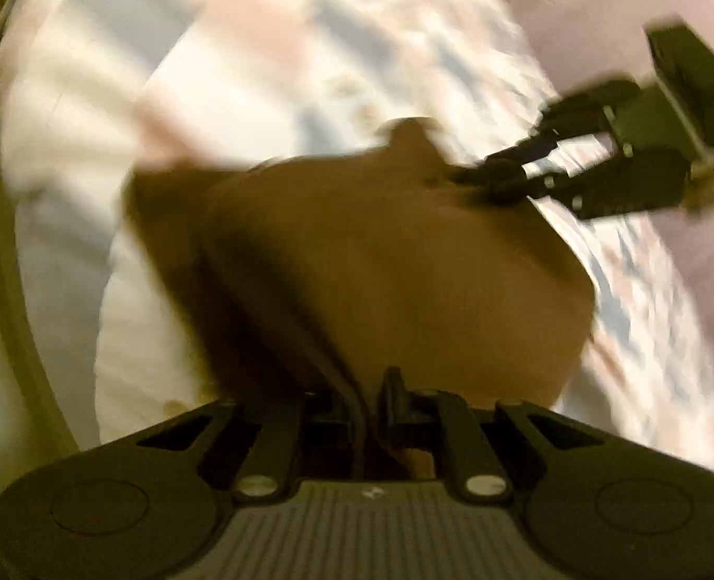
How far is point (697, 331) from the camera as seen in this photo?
982 millimetres

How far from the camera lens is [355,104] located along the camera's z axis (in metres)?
0.341

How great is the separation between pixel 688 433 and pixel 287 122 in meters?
0.847

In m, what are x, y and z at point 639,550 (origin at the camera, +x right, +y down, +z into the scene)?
(0.042, 0.040, 0.037)

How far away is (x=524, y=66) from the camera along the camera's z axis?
93.8 centimetres

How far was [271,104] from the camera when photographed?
278 mm

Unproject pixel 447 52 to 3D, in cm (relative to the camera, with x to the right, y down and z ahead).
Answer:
(15.7, -42.4, 58.9)

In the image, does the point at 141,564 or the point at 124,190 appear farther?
the point at 124,190

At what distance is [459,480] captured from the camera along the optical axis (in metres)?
0.064

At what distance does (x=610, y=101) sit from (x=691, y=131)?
7.8 cm

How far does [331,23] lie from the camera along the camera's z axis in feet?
1.233

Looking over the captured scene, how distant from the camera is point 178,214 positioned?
17.4cm

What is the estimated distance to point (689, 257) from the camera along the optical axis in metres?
1.393

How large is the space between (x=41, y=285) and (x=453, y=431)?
0.593 ft

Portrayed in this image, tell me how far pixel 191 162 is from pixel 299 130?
10.4 centimetres

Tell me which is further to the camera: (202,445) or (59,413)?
(59,413)

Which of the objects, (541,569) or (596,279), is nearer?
(541,569)
